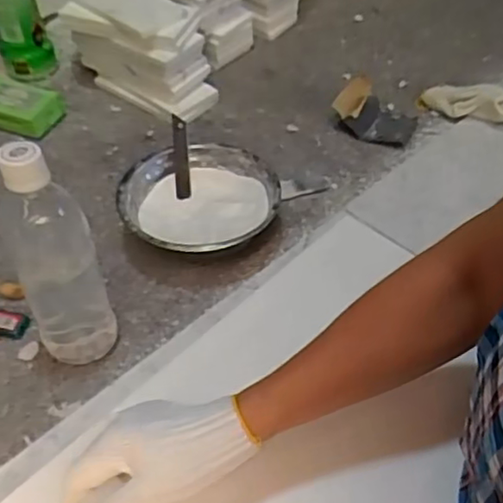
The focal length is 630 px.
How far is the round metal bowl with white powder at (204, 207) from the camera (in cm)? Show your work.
Edges: (115, 199), (281, 199)
Actual size: about 17.7 cm
Apparent size = 281 - 115 = 166 px
Depth = focal length * actual size / apparent size = 630 * 17.7 / 166 = 67.2 cm
